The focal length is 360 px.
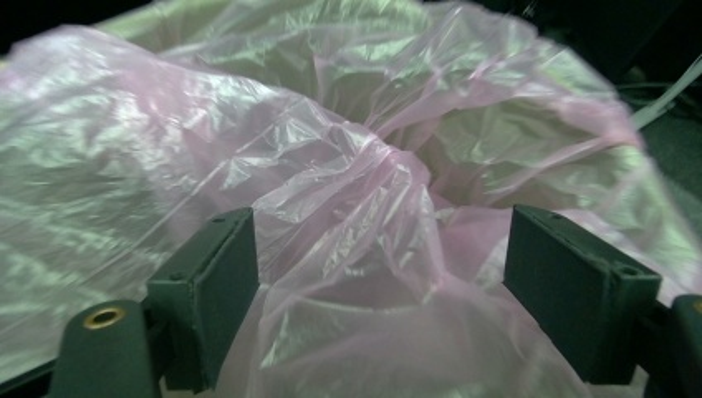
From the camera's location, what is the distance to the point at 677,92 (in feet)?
4.614

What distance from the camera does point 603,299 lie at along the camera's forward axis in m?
0.065

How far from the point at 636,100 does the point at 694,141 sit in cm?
26.7

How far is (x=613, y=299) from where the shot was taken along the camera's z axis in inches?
2.52

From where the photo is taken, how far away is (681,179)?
1.330 m

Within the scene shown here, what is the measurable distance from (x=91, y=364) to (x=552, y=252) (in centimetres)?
8.7

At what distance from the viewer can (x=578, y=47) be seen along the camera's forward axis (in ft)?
5.508

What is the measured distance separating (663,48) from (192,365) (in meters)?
1.949

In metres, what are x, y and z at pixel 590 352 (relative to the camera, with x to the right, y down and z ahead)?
(0.046, 0.029, 0.069)

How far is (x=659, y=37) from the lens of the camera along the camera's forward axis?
4.213 feet

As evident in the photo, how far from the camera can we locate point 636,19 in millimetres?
1272

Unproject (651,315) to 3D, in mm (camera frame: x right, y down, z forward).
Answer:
(54, 21, 64)

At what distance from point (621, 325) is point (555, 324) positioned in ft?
0.051

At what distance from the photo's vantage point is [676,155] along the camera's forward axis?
140.3cm

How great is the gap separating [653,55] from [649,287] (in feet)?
6.243

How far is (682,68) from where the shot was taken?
4.673 ft

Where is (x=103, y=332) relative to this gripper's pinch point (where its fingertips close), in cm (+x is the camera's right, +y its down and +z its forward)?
(-4.8, 1.4, -5.6)

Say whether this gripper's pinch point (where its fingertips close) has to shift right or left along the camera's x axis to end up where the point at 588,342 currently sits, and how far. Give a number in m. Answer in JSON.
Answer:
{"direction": "right", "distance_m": 0.037}

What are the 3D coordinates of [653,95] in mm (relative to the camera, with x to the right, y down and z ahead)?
(1307, -447, 1541)

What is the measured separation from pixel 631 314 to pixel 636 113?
183.5 cm
